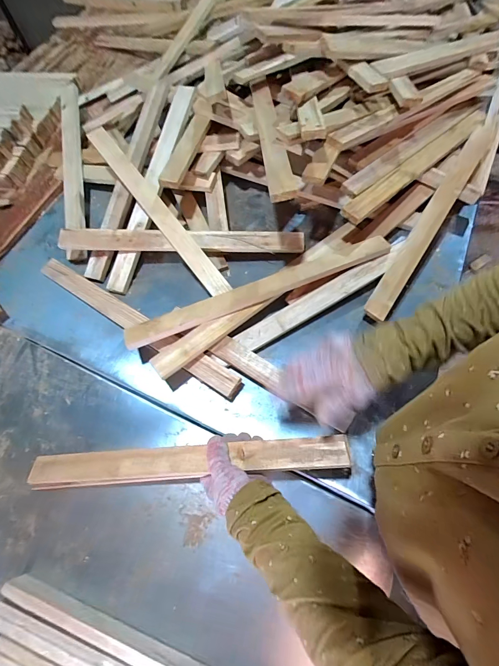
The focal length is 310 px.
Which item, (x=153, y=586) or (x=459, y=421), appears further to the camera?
(x=153, y=586)

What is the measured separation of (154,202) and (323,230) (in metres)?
0.359

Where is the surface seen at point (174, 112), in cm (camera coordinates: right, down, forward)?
(-16.5, -48.9, 68.7)

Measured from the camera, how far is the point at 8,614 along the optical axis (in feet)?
1.356

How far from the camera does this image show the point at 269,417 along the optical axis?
0.527m

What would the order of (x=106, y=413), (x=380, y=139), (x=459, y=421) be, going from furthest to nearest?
(x=380, y=139) → (x=106, y=413) → (x=459, y=421)

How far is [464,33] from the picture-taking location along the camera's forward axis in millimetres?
794

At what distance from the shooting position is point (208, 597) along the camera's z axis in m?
0.439

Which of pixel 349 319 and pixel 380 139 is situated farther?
pixel 380 139

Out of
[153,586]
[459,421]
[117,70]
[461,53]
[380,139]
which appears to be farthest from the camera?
[117,70]

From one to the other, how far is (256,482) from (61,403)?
0.391m

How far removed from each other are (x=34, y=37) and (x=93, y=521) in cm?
239.0

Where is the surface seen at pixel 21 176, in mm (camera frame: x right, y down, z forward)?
(-567, -388, 770)

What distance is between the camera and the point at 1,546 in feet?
1.579

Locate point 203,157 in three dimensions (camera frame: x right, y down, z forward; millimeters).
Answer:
(-103, -396, 699)

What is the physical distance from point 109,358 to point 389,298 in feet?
1.727

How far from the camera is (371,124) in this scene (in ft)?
1.976

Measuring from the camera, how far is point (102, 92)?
0.869 metres

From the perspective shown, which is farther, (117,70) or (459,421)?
(117,70)

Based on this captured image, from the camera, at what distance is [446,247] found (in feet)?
2.074

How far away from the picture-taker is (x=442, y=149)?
2.209ft

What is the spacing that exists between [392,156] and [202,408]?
2.091ft

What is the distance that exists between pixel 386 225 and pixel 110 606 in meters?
0.819
